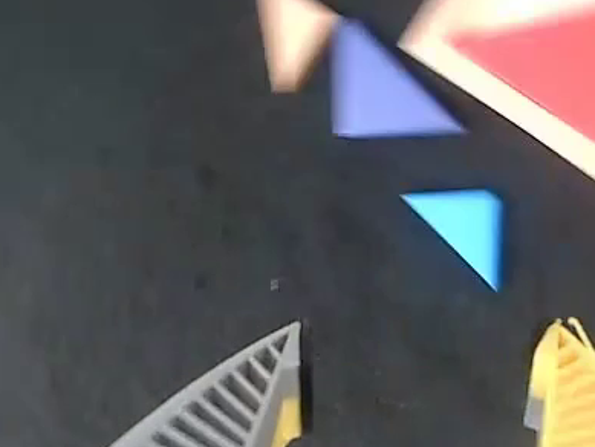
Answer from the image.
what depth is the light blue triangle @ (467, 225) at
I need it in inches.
About 10 inches.
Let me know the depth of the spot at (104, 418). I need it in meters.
Looks like 0.37 meters.
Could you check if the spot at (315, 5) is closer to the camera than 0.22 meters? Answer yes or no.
no
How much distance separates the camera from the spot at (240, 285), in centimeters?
The depth is 32 centimeters.
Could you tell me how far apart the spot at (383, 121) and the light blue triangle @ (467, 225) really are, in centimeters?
Somewhere around 5 centimeters.
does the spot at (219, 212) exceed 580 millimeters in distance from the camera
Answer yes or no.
no
